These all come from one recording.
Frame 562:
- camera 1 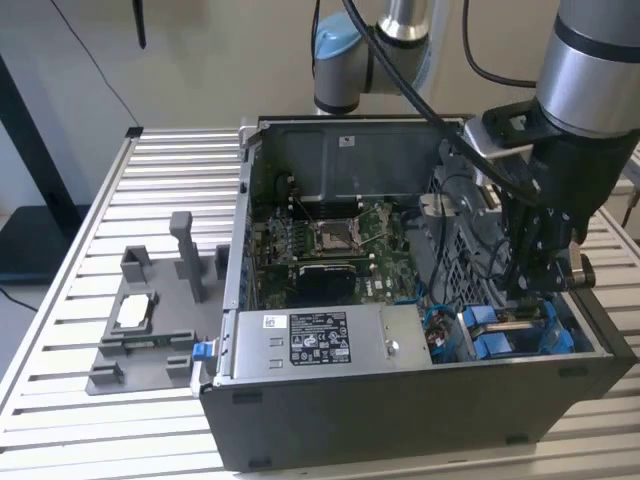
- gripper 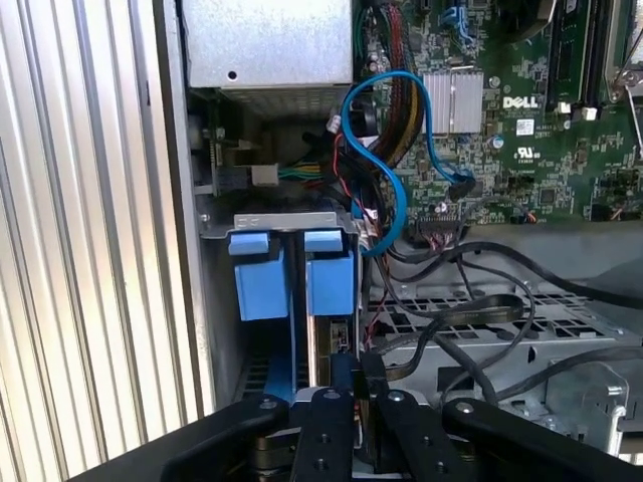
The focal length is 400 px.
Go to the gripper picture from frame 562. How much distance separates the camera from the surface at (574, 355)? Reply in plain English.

The distance between the lens and the surface at (574, 355) is 25.0 cm.

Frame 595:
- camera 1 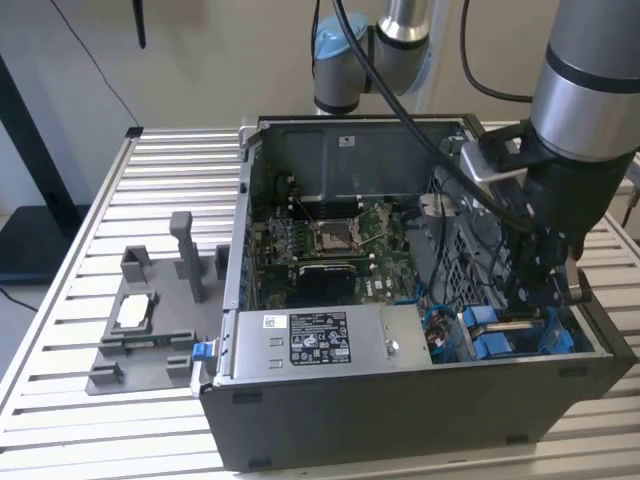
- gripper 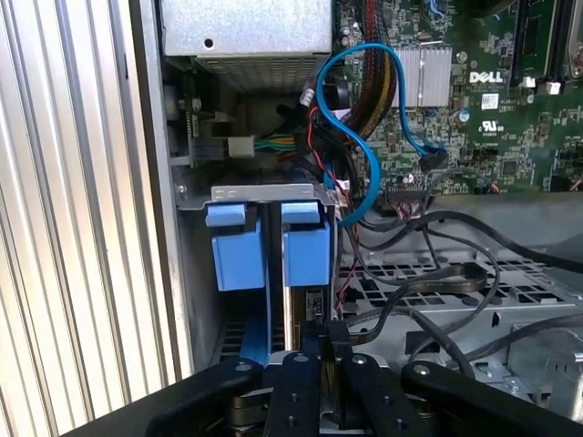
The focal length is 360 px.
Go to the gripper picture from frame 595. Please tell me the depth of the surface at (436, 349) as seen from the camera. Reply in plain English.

The distance from the camera to the surface at (436, 349) comes out to 23.9 cm.

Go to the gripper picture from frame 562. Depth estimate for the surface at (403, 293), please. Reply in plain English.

In camera coordinates, the surface at (403, 293) has a depth of 33.2 cm.

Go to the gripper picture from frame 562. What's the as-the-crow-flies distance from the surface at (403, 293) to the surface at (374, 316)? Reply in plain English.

A straight line from the surface at (403, 293) to the surface at (374, 316) would be 5.0 cm long.

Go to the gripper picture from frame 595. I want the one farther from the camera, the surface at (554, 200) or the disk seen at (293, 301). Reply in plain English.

In terms of distance to the camera, between the surface at (554, 200) and the disk seen at (293, 301) the larger belongs to the surface at (554, 200).

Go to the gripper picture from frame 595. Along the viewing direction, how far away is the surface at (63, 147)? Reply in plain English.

Measured from the camera, the surface at (63, 147) is 29.9 cm away.

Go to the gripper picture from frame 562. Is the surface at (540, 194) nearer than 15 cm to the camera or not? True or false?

False.

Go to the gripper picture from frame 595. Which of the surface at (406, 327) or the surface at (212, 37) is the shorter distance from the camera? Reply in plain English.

In the depth comparison of the surface at (406, 327) and the surface at (212, 37), the closer one is the surface at (212, 37).

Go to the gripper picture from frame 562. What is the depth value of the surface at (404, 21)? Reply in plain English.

The depth of the surface at (404, 21) is 21.9 cm.

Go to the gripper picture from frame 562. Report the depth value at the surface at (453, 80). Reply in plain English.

The surface at (453, 80) is at a depth of 28.1 cm.

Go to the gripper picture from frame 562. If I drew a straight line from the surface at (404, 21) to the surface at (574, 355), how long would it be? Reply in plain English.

Measured point to point, the surface at (404, 21) and the surface at (574, 355) are 22.8 cm apart.

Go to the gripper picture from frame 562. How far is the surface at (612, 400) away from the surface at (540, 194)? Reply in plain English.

The distance separating the surface at (612, 400) and the surface at (540, 194) is roughly 16.6 cm.

